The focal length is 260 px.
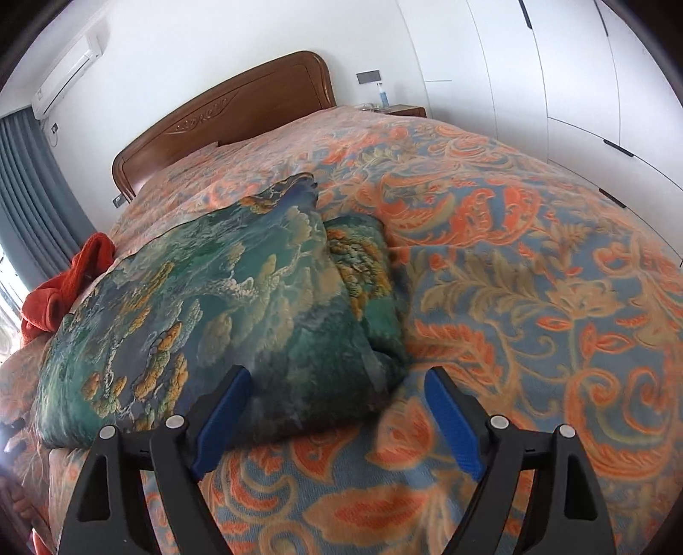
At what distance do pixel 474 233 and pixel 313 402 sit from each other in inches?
6.25

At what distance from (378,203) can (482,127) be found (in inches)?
68.56

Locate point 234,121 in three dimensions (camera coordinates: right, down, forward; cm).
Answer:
(-72.7, -121.0, 144.4)

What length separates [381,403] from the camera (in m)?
0.12

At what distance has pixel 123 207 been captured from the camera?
1.64 m

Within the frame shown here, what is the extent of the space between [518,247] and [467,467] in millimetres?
150

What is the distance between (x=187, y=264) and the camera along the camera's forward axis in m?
0.19

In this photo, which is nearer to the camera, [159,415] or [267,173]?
[159,415]

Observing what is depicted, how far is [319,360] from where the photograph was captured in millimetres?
113

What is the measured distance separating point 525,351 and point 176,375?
0.18 m

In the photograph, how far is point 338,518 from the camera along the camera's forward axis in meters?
0.08

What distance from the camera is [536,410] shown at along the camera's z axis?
82 mm

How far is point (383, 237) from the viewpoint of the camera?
21.5 centimetres

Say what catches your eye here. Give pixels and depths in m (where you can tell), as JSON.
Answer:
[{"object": "folded green-and-blue printed garment", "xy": [222, 312], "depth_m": 0.136}, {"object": "orange-red knitted garment", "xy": [64, 290]}, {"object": "nightstand", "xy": [406, 111], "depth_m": 1.425}, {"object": "wooden headboard", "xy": [231, 115], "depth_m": 1.415}]

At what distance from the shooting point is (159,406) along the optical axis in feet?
0.37

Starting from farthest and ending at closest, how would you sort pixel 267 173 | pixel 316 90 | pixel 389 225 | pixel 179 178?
pixel 316 90 → pixel 179 178 → pixel 267 173 → pixel 389 225

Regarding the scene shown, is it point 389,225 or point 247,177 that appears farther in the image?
point 247,177

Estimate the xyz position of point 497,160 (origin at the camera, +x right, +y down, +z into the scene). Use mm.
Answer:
(181, -152, 232)
